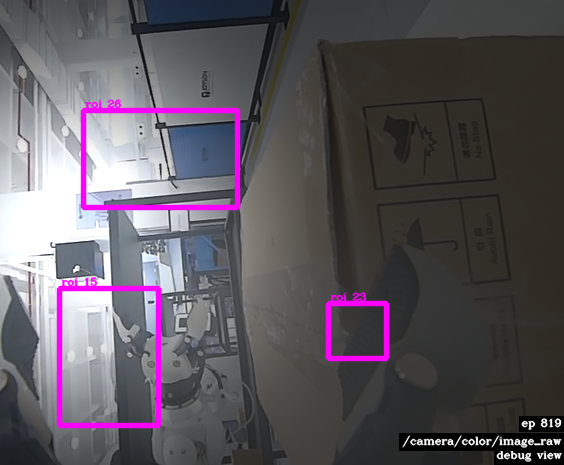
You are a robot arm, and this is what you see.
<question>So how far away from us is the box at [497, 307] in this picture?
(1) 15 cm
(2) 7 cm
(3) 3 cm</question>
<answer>1</answer>
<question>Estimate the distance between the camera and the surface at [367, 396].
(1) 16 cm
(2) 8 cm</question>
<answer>2</answer>
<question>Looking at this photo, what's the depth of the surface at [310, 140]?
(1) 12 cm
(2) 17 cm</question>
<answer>2</answer>
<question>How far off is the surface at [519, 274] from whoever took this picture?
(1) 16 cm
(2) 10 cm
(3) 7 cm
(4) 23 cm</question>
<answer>1</answer>
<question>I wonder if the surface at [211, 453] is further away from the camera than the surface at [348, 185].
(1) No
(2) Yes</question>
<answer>2</answer>
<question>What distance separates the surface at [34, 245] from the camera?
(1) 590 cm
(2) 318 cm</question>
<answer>2</answer>
